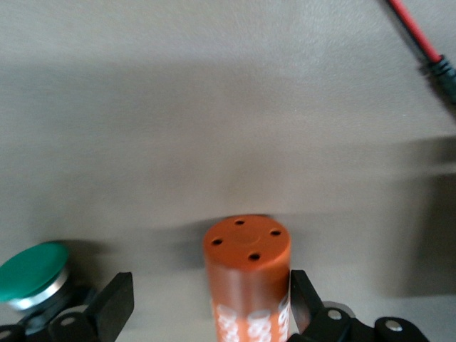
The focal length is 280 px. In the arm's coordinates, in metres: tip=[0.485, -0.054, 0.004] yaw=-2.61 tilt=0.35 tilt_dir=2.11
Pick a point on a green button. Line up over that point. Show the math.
Green button: pixel (30, 270)
Going straight down, the gripper lands at: (212, 278)
Error right in the image ≈ -0.100 m
Error up in the image ≈ 0.016 m
Image right, in the arm's axes = (cos(yaw), sin(yaw)) = (cos(-2.61), sin(-2.61)) = (-0.862, -0.507)
Image up, in the arm's axes = (-sin(yaw), cos(yaw)) = (0.507, -0.862)
Move = error right × image right + error up × image up = -0.100 × (-0.862, -0.507) + 0.016 × (0.507, -0.862) = (0.094, 0.037) m
New position = tip + move = (0.485, -0.054) + (0.094, 0.037) = (0.579, -0.017) m
Distance to move = √(0.094² + 0.037²) = 0.101 m
Lined up already (within 0.02 m)? 0.101 ≥ 0.02, so no
